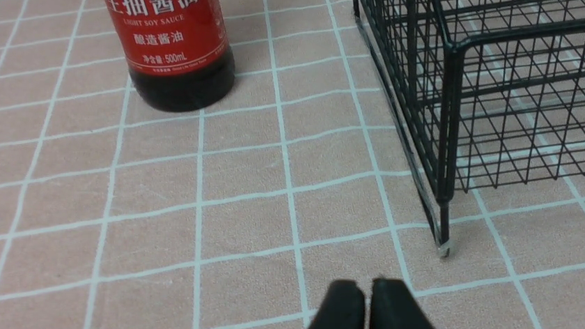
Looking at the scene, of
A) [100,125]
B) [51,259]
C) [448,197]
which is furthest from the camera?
[100,125]

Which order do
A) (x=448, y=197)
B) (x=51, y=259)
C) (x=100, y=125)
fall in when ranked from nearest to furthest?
(x=448, y=197) < (x=51, y=259) < (x=100, y=125)

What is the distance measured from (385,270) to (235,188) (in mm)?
107

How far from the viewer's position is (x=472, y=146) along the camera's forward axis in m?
0.38

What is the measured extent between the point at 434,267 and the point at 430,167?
5.1 cm

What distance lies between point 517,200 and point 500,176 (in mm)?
21

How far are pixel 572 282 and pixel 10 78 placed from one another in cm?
41.6

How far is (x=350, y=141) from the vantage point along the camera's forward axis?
15.48 inches

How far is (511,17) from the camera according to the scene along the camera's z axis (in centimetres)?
46.0

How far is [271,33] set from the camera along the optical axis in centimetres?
50.2

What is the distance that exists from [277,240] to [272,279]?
2.7cm

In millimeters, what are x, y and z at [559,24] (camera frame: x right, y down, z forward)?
(104, -54, 237)

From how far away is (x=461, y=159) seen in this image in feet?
1.21

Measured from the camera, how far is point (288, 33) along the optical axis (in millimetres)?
501

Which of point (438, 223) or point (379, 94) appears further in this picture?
point (379, 94)

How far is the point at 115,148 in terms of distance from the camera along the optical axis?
1.366 feet

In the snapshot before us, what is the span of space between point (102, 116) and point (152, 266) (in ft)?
0.48

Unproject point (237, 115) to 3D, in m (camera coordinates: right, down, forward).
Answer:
(-0.037, -0.033, 0.428)

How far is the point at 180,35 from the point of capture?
0.40 meters

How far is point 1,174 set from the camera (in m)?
0.41

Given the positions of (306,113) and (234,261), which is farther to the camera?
(306,113)

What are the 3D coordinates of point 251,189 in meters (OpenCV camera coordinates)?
(-0.024, 0.015, 0.372)
